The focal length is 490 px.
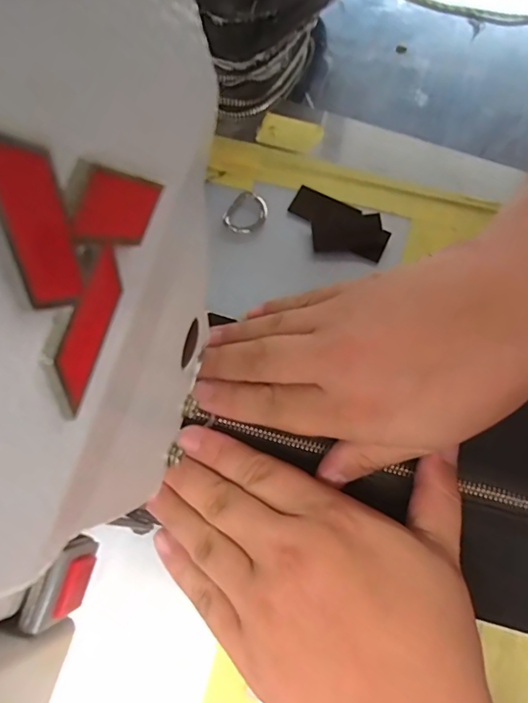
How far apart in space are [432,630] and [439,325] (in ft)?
0.38

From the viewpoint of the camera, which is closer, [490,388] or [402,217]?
[490,388]

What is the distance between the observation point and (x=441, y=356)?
197 millimetres

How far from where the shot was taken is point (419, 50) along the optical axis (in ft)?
1.13

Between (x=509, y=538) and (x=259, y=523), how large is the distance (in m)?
0.13

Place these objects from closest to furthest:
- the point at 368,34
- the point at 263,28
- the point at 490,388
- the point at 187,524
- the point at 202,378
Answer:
the point at 490,388 → the point at 187,524 → the point at 202,378 → the point at 263,28 → the point at 368,34

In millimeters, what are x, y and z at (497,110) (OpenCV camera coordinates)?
(156, -161, 327)

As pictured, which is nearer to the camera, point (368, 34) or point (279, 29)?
point (279, 29)

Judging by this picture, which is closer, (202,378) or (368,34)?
(202,378)

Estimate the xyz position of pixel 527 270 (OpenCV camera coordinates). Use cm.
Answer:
(10.7, -3.3, 19.8)

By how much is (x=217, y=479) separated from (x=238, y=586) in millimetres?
48

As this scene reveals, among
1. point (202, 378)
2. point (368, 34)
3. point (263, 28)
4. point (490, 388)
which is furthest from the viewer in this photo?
point (368, 34)

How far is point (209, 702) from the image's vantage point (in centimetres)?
22.7

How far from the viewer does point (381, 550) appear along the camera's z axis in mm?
201

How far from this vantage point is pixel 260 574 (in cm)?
20.5

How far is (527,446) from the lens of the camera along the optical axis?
26.3 cm

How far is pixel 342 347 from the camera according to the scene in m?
0.21

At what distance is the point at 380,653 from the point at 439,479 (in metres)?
0.09

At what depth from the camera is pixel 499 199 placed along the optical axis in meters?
0.30

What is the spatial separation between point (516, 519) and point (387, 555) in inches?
3.43

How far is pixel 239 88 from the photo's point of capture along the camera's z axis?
312 millimetres

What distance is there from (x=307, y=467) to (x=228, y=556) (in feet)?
0.20

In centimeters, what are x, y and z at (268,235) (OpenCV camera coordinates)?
(0.3, -7.1, 29.9)
